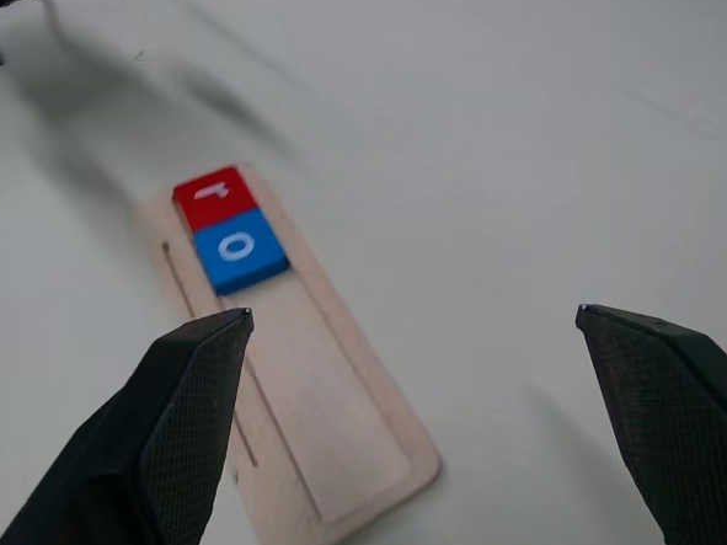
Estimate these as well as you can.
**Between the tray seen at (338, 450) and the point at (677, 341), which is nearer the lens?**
the point at (677, 341)

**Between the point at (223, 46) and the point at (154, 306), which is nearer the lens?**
the point at (154, 306)

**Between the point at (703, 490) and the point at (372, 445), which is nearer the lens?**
the point at (703, 490)

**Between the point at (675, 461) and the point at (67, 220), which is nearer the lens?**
the point at (675, 461)

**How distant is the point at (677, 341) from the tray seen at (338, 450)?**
It comes to 11.1cm.

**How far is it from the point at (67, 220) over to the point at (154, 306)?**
I'd say 7.1cm.

